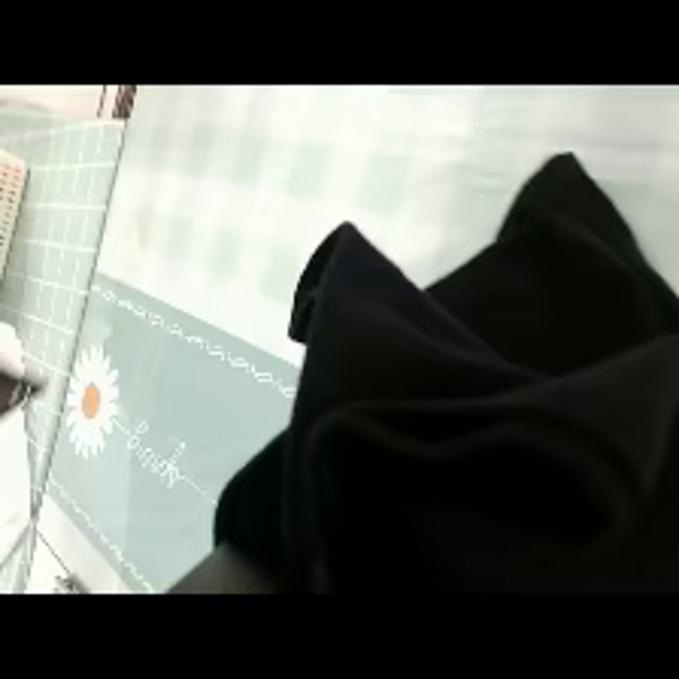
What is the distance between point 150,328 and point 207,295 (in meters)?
0.098

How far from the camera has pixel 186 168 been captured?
0.643 metres

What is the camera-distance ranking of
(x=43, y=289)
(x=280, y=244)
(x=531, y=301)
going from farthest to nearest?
1. (x=43, y=289)
2. (x=280, y=244)
3. (x=531, y=301)

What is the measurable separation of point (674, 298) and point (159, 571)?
1.546ft

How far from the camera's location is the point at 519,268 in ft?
1.216

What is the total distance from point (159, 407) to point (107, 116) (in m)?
0.357

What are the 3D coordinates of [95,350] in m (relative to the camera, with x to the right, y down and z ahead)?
(-0.217, -0.030, 0.756)

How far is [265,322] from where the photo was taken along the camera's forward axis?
1.763 feet

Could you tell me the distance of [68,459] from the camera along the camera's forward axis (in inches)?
31.01

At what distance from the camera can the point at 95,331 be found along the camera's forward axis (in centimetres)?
76.0

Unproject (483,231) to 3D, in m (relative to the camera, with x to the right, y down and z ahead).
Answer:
(0.107, -0.083, 0.396)

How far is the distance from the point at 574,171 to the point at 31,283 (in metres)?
0.745

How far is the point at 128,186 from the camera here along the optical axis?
726 mm

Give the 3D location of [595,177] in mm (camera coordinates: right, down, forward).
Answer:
(151, -101, 350)

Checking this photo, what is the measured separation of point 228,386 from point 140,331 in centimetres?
16.1

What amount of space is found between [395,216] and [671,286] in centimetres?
17.7

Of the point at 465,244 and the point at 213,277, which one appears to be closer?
the point at 465,244

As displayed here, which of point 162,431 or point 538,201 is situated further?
point 162,431

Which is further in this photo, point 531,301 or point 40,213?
point 40,213

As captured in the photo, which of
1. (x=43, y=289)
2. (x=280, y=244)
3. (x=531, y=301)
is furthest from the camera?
(x=43, y=289)

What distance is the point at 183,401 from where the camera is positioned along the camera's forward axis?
0.615 meters

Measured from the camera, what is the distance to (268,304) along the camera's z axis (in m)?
0.536

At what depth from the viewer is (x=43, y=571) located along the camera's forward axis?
0.801 meters
